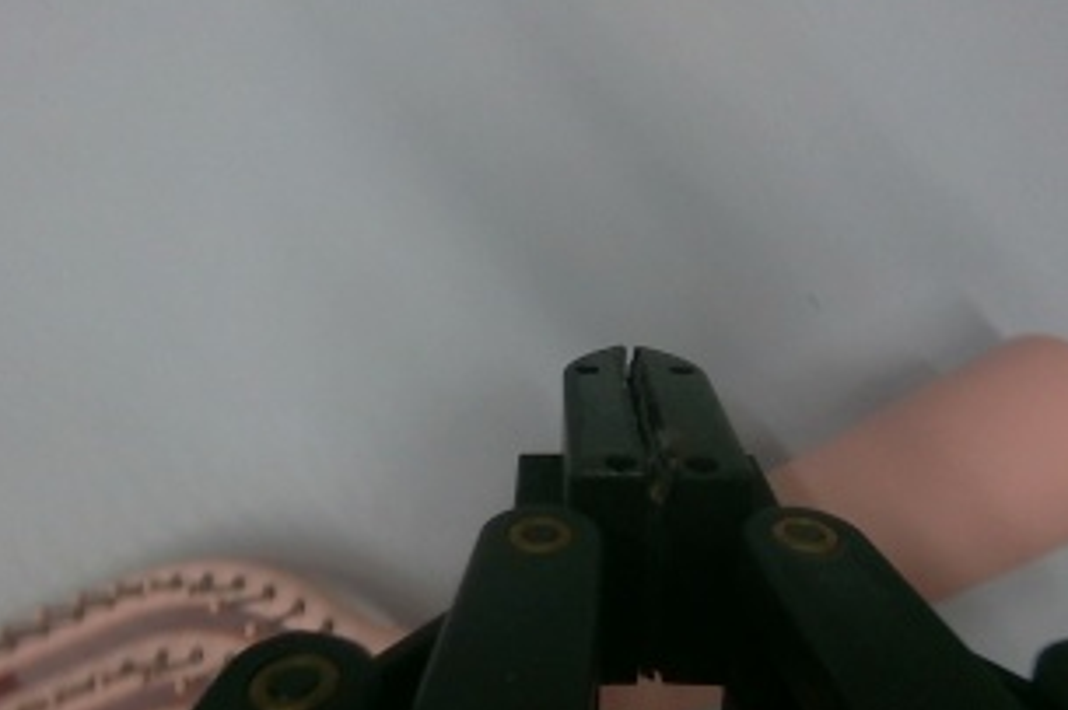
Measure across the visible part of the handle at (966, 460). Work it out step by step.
True span ≈ 3.1 cm
Opposite edges: (929, 385), (1020, 566)
Span in the image = √((1020 − 929)² + (566 − 385)²) = 203 px
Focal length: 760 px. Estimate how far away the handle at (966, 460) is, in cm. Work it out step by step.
Distance = focal length × true span ÷ span in the image = 760 × 3.1 ÷ 203 = 11.6 cm
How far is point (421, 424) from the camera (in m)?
0.12
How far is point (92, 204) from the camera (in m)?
0.12
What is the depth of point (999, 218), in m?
0.14
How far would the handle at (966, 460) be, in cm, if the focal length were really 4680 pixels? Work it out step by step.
Distance = focal length × true span ÷ span in the image = 4680 × 3.1 ÷ 203 = 71.5 cm
